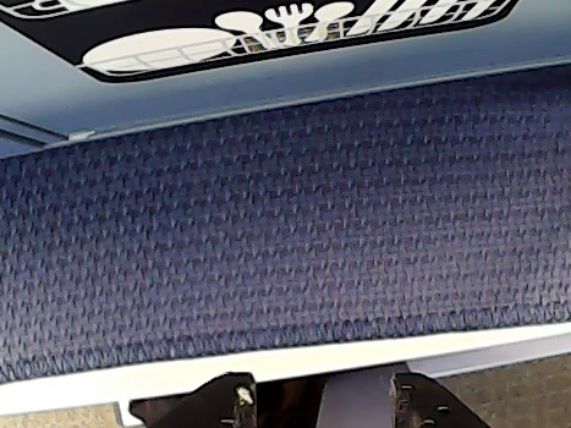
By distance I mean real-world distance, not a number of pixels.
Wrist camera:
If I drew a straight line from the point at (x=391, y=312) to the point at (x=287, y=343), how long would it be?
roughly 39 millimeters
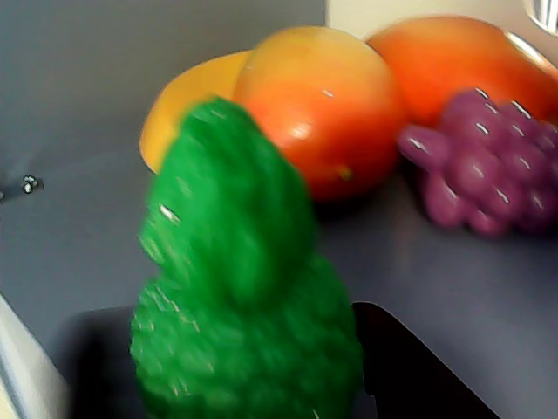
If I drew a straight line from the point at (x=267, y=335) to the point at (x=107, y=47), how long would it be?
roughly 204 millimeters
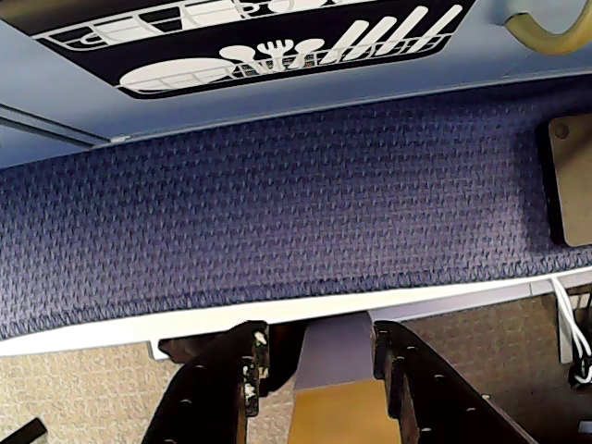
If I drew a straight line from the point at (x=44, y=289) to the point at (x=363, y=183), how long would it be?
roughly 172 millimeters
